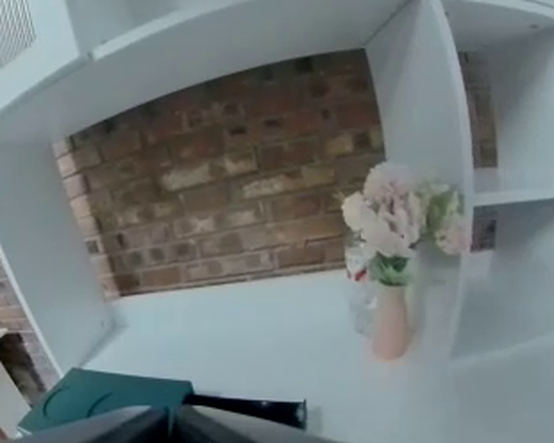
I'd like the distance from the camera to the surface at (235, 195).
0.62 m

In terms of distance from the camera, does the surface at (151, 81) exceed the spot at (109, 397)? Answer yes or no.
yes

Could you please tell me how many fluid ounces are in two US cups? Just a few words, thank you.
16 fluid ounces

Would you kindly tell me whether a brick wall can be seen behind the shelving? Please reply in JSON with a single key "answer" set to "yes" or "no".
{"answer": "yes"}

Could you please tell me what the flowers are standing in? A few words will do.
A pink vase

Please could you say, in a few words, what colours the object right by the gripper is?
Dark green and black

